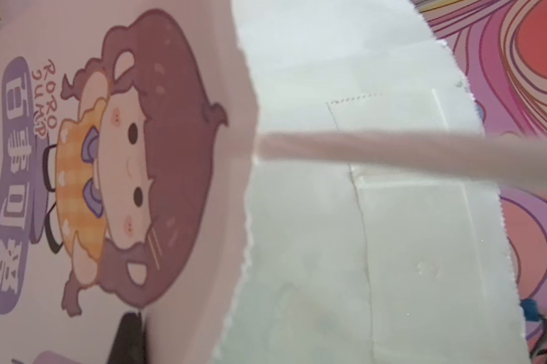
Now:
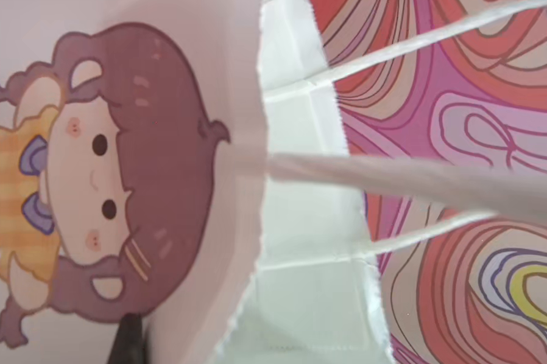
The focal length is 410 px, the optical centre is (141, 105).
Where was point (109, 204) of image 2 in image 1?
moved
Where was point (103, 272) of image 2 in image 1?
moved
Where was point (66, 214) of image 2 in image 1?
moved
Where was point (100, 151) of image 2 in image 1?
moved
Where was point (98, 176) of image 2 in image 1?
moved
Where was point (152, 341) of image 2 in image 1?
on the gripper
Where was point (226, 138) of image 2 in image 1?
moved
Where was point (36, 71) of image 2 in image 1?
moved
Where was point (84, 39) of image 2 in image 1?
moved
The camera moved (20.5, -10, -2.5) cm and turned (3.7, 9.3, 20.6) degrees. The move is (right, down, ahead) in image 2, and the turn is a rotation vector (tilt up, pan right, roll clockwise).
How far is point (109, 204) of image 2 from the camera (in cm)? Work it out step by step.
Match in image 1: it moved, so can't triangulate
Depth ~ 11.6 cm
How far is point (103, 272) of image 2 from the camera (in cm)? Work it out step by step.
Match in image 1: it moved, so can't triangulate
Depth ~ 11.5 cm
